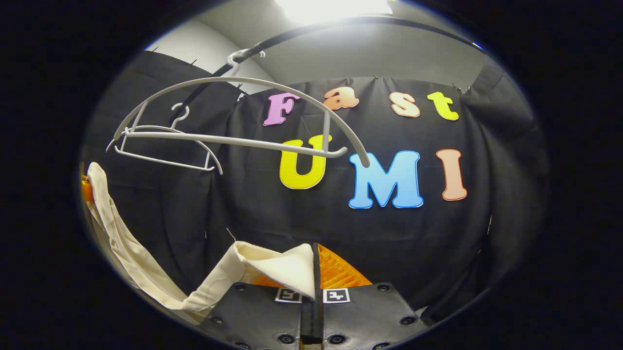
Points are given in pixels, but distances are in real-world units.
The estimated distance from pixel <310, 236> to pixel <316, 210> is 14.1 centimetres.
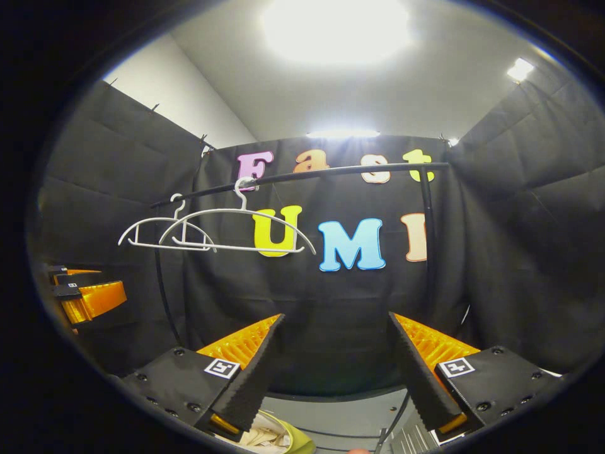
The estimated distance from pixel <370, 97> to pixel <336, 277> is 248.8 centimetres.
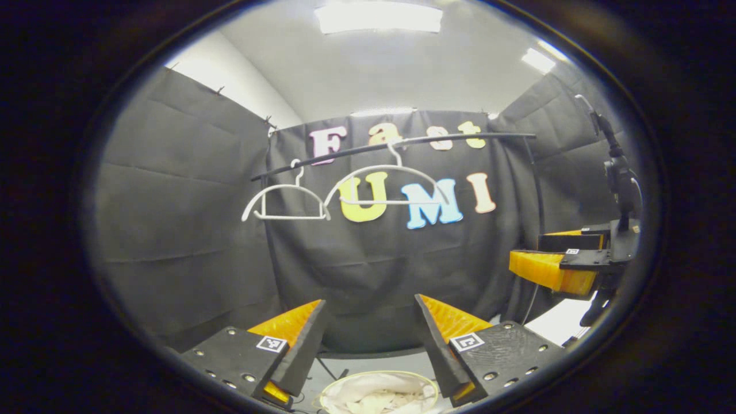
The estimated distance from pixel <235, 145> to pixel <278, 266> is 96.9 centimetres.
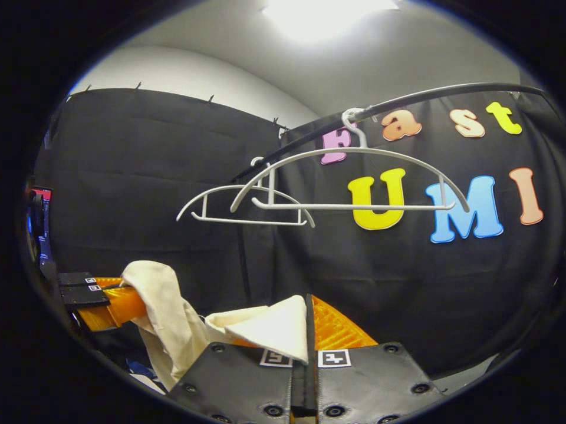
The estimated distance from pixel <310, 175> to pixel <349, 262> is 65.5 centimetres.
